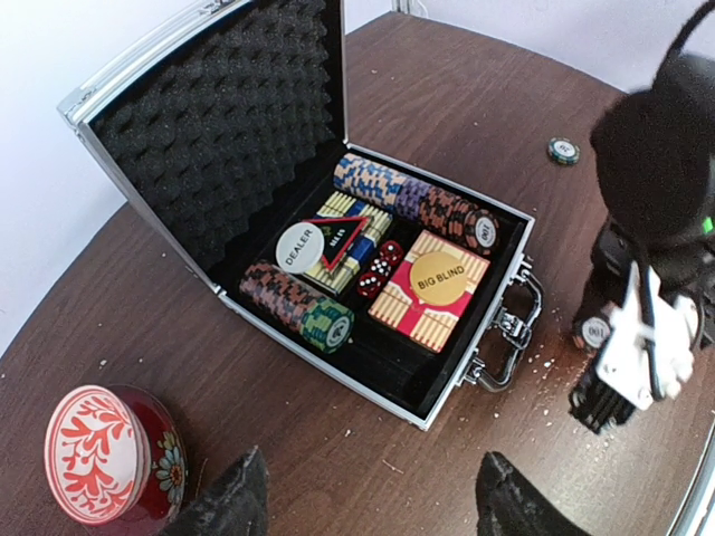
> What's the remaining forward stroke to the case? Use cm. Digits only.
18.0
> Is the tool tip left of the case?
no
> In the gripper's own coordinates, how far up or down is the case from its approach axis? Use cm. Digits only. Count up as positive.
+8.9
